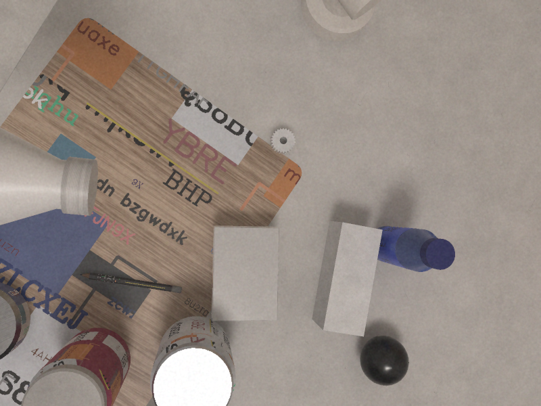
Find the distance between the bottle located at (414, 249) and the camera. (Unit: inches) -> 19.3
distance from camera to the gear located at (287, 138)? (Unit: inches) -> 22.8
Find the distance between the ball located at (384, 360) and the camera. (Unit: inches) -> 21.6
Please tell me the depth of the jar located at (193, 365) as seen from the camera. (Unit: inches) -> 17.9
